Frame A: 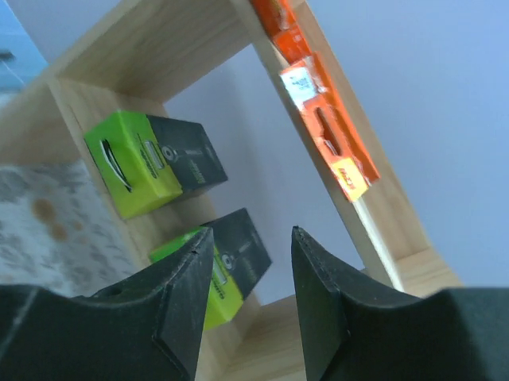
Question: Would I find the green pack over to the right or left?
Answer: left

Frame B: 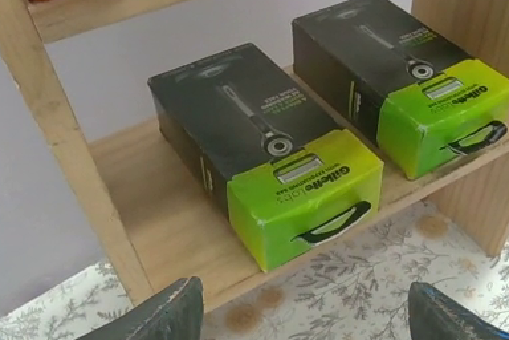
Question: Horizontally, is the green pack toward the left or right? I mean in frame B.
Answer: right

